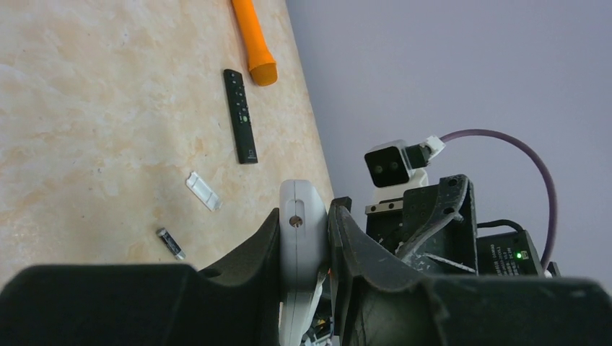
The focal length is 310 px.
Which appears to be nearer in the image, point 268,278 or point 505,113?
point 268,278

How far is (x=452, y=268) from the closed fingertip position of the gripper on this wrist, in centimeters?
12.4

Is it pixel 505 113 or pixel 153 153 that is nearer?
pixel 153 153

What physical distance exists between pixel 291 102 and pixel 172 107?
343 millimetres

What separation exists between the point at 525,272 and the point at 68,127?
0.417 m

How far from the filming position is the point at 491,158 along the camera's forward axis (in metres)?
0.704

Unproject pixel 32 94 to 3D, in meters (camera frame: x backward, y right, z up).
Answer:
(-0.254, -0.230, 0.065)

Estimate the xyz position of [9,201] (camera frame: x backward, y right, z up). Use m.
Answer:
(-0.228, -0.224, -0.021)

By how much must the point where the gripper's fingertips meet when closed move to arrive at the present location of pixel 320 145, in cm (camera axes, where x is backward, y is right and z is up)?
(-64.7, 2.3, 8.8)

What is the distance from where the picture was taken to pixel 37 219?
0.242 meters

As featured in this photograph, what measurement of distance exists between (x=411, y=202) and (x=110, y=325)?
0.275 meters

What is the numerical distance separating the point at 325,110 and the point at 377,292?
798 millimetres

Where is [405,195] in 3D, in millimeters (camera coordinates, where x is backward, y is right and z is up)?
(-291, 88, -21)

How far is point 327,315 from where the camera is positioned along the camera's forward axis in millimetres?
558

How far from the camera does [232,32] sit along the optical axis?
53.7 cm

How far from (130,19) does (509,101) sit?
28.20 inches

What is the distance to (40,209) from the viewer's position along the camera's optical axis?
0.803 ft

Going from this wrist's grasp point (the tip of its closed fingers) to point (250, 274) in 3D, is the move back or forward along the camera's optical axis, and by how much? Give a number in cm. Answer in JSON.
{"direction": "back", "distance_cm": 7.6}

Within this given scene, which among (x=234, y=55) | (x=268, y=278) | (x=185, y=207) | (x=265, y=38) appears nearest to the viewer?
(x=268, y=278)

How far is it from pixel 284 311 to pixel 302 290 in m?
0.015

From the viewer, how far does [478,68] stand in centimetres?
68.6

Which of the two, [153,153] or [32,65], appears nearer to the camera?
[32,65]

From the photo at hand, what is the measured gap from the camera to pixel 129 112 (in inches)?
13.01

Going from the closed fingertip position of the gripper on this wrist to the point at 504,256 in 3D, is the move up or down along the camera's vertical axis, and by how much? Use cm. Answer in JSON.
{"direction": "down", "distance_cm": 5.5}

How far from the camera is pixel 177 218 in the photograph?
36.1 cm

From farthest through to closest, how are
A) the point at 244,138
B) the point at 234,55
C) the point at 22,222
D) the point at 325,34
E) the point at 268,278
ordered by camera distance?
the point at 325,34
the point at 234,55
the point at 244,138
the point at 22,222
the point at 268,278

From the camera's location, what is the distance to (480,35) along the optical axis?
2.214 feet
